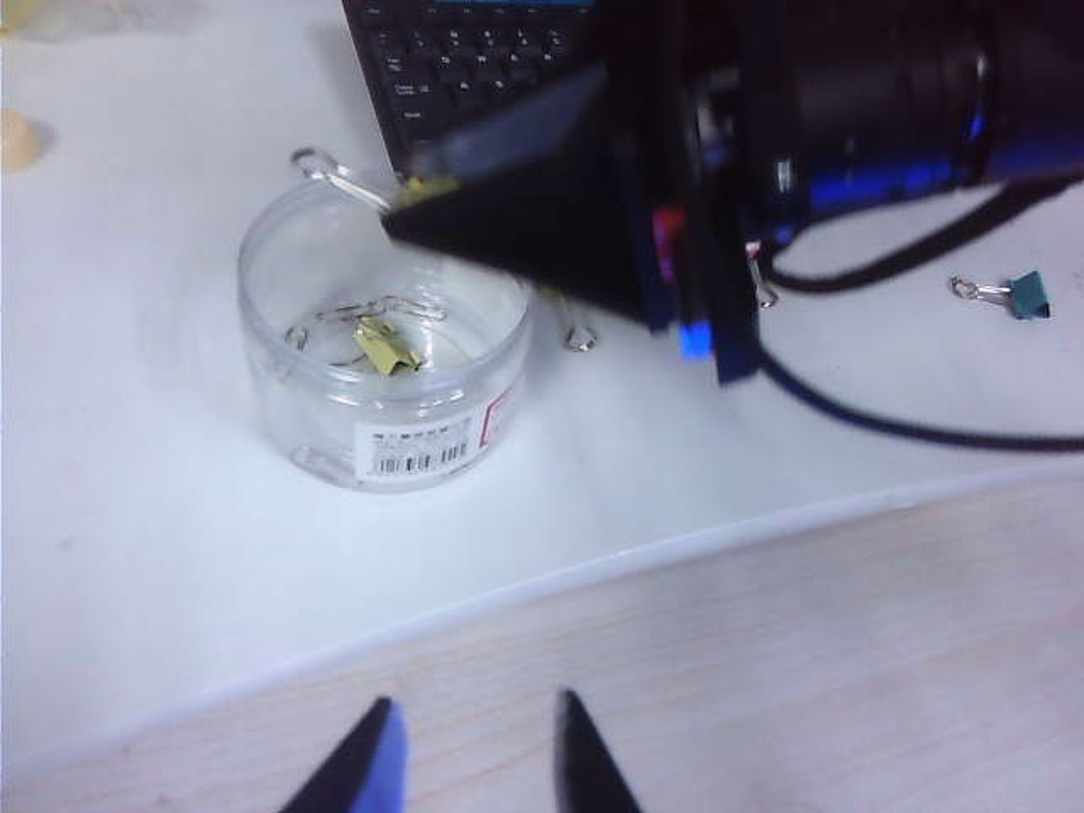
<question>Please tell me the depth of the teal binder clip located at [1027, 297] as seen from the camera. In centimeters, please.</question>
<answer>41.3cm</answer>
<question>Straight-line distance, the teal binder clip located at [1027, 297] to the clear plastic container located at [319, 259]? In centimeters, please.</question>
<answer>36.2cm</answer>
